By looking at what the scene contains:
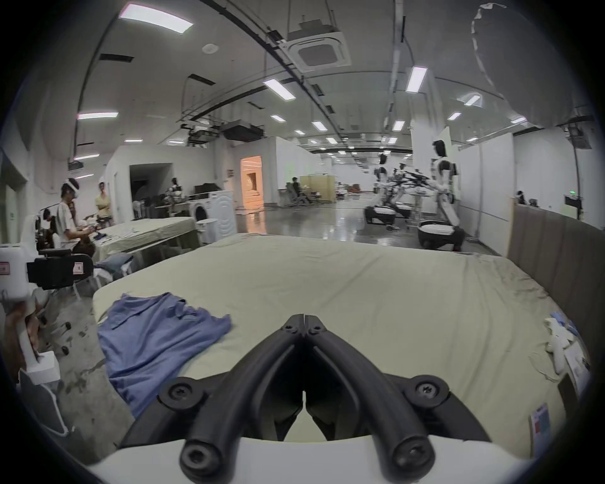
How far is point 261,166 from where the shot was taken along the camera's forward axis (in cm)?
732.2

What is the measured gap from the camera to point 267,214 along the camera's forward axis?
6208mm

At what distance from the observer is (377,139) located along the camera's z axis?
7062 millimetres

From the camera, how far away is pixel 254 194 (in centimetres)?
795.9

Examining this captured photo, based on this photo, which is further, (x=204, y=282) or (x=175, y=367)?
(x=204, y=282)

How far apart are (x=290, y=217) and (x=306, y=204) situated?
241.0 centimetres

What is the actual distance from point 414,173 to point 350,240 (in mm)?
1464

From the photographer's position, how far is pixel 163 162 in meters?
4.983

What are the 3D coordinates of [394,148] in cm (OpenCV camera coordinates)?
(421.8, -430.7, 682.2)

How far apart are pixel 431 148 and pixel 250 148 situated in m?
7.270

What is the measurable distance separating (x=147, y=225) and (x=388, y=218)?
4170 millimetres

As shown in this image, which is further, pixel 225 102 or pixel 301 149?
pixel 301 149

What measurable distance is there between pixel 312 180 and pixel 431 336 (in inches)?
316.21

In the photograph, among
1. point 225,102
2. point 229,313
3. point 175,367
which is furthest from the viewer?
point 225,102

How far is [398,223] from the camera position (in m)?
3.809

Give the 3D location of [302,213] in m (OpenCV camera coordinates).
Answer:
(0.020, -0.983, 5.971)

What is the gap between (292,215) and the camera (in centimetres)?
568.8

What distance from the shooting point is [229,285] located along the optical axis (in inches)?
23.51

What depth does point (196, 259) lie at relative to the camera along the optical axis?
86.7 cm

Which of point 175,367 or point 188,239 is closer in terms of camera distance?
point 175,367

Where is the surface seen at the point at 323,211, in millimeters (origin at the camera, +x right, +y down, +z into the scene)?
(749, -1092, 6197)

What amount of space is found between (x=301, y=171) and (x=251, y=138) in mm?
2855

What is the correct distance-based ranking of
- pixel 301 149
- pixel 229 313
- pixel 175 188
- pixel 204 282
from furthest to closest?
pixel 301 149 → pixel 175 188 → pixel 204 282 → pixel 229 313
